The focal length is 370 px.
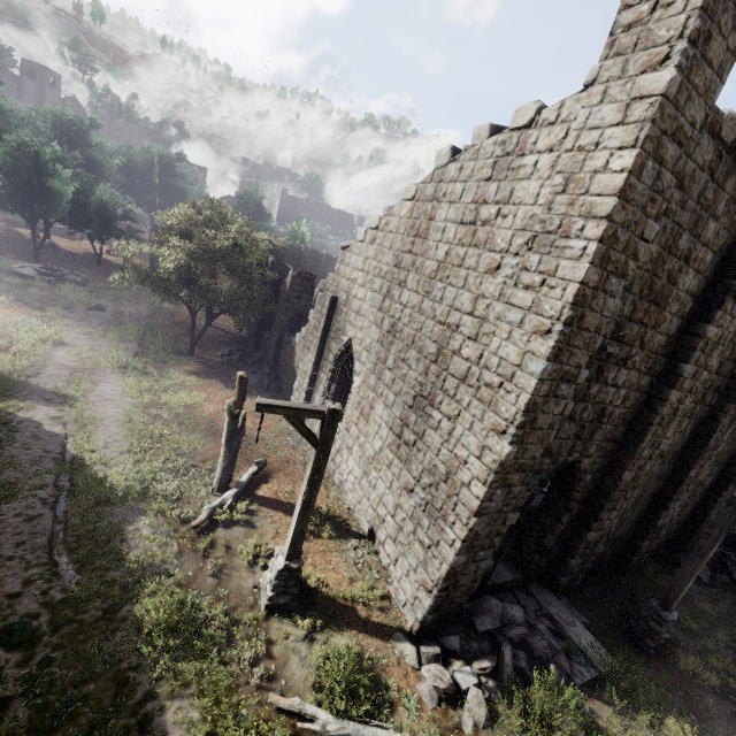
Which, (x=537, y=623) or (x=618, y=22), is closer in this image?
(x=618, y=22)

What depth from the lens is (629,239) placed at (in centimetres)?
598

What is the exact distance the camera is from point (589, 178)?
19.4 ft

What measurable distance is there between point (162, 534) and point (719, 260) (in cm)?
1422

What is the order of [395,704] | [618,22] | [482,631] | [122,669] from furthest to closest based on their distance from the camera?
[482,631] → [395,704] → [122,669] → [618,22]

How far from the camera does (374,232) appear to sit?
40.7 feet

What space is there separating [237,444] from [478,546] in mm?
6868

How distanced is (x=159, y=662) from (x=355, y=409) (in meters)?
7.74

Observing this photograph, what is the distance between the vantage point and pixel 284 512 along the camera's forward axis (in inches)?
422

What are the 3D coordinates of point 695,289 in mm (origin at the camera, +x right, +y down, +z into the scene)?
(7265, -1749, 8172)

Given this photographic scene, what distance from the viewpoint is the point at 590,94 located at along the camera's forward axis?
5.99 metres

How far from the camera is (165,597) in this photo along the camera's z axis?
7.48 m

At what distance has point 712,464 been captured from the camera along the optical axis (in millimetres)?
13734

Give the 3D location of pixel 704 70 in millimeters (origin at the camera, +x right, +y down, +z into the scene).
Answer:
(4795, -4238, 5246)

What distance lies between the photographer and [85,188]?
106ft

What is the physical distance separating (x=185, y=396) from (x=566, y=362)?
14.1 m

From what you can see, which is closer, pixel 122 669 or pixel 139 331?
pixel 122 669

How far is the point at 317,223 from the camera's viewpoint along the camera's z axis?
7225 cm

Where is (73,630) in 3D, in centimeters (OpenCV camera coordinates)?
(-522, 465, 651)

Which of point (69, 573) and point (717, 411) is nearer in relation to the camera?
point (69, 573)

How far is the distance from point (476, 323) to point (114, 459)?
1087 cm

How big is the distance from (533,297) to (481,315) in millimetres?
1528

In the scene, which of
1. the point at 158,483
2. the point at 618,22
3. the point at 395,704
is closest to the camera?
the point at 618,22
